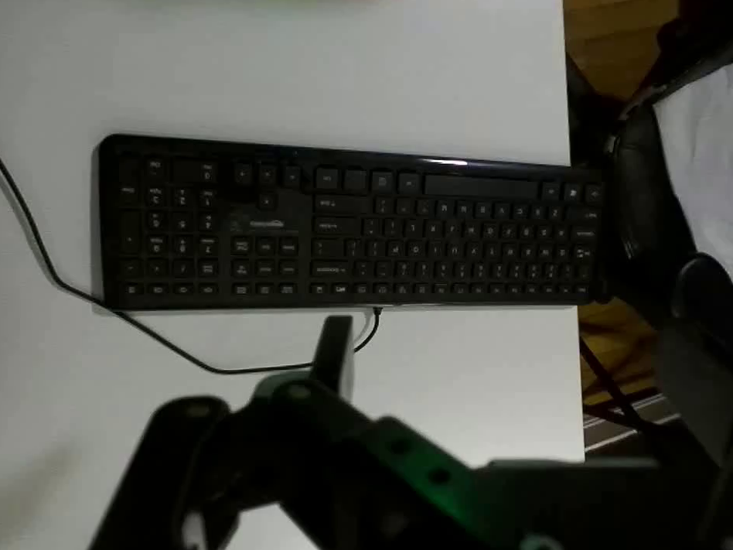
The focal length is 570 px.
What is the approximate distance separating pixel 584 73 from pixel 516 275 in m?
0.955

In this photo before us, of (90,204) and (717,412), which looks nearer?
(717,412)

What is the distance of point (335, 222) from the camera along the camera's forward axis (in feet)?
1.593

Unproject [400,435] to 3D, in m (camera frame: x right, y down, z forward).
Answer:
(0.006, 0.026, 0.093)

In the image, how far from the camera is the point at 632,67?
1.313m

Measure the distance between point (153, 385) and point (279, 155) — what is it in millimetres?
232

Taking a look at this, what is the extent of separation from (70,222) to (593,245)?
0.464 m

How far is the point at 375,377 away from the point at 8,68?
1.265 feet

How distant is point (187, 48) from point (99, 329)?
0.238 meters

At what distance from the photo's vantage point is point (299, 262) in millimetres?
488

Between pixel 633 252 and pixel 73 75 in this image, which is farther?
pixel 633 252

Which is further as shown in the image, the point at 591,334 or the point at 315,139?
the point at 591,334

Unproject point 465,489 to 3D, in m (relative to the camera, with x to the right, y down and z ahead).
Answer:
(0.014, 0.030, 0.079)

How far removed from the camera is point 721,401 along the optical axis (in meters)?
0.125

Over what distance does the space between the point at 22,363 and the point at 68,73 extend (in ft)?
0.770

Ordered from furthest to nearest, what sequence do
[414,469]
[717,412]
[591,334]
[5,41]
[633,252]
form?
[591,334] > [633,252] > [5,41] > [717,412] > [414,469]

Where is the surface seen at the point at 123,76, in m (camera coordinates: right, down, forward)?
(-0.180, -0.147, 0.431)

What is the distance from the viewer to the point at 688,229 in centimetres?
90.7

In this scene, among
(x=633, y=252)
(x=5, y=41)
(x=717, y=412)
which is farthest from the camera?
(x=633, y=252)

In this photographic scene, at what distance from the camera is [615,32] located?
4.185 feet

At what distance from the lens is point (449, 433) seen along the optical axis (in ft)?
1.970

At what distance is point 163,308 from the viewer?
474 mm

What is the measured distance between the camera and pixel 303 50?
1.491ft
